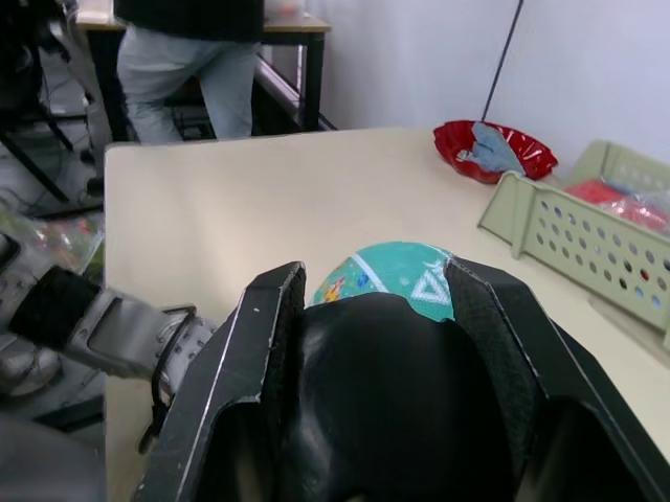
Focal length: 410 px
Checking: how far is the point at <193, 52> from my camera right now? No need to be exact. Use a full sentence. The point at <193, 52> has a depth from the camera of 116 cm.
Please report the distance between the lens and the person at <188, 51>. No need to be exact. Use a full sentence. In this image, the depth of the person at <188, 51> is roughly 115 cm.
distance from camera to the black T-handle at <366, 408>? No need to be exact. Use a full sentence. The black T-handle at <366, 408> has a depth from the camera of 7 cm.
Distance of the point at <395, 366> from the lens? No need to be exact. Use a full sentence. The photo places the point at <395, 366> at a depth of 7 cm.
Which has more distance from the camera: the point at <87, 298> or the point at <376, 352>? Use a full sentence. Of the point at <376, 352> and the point at <87, 298>, the camera is farther from the point at <87, 298>.
What is the direct line distance between the black T-handle at <366, 408> and the person at <188, 51>? No need to be exact. Use a full sentence. Between the black T-handle at <366, 408> and the person at <188, 51>, the distance is 130 cm.
From the camera, how far is the point at <444, 383>? No need to be exact. Use a full sentence. The distance from the camera to the point at <444, 383> is 7 cm.
